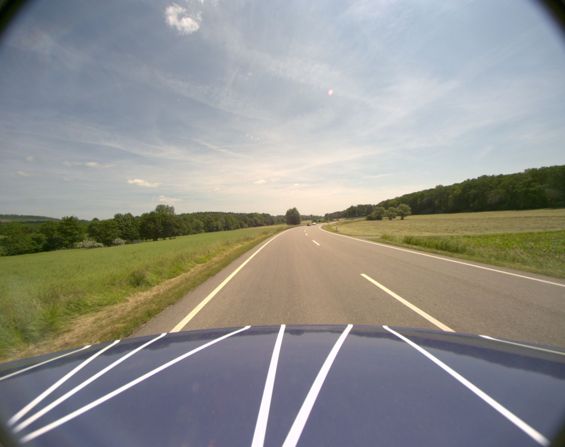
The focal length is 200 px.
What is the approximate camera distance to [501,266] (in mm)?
6917

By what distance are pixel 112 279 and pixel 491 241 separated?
85.2 feet

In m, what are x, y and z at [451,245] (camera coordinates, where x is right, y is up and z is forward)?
(8.90, -1.06, 10.51)

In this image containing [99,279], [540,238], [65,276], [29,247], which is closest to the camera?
[99,279]

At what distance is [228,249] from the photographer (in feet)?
47.2

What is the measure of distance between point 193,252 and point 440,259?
600 inches

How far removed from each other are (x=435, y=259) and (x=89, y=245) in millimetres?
92887

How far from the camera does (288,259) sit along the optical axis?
9.26m

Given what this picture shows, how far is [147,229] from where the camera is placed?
257 feet

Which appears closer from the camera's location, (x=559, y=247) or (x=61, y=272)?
(x=61, y=272)

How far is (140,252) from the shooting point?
2016 cm

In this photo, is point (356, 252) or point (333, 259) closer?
point (333, 259)

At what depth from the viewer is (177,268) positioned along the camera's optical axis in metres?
7.91

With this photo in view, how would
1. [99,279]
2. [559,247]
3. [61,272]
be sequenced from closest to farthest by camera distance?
[99,279] → [61,272] → [559,247]

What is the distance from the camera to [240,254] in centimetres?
1088

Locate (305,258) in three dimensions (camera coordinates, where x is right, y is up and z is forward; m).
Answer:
(1.04, -1.54, 9.39)

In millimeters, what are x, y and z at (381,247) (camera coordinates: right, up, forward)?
(6112, -1368, 12413)

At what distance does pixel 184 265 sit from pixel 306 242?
10315 millimetres

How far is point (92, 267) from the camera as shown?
1087 centimetres

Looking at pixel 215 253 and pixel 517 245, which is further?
pixel 517 245

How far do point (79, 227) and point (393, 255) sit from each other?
110m

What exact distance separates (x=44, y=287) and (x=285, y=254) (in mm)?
9715

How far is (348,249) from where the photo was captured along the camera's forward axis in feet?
39.0
